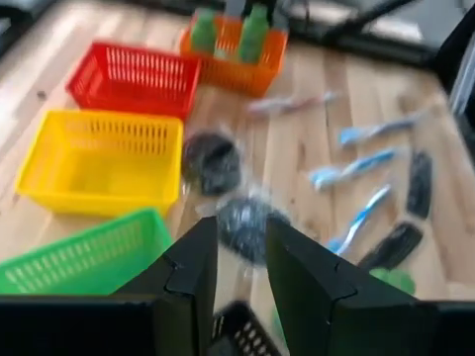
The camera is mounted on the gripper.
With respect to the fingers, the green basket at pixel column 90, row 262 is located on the left.
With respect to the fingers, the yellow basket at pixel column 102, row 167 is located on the left.
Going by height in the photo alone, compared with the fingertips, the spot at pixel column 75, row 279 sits lower.
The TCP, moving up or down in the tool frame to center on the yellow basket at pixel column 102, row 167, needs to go 0.060 m down.
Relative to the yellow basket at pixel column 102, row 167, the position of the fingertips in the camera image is lower.
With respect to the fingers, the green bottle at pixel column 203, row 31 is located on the left.
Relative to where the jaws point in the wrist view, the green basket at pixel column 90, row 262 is 0.122 m down.
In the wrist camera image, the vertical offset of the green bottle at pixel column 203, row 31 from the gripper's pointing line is 0.100 m up.
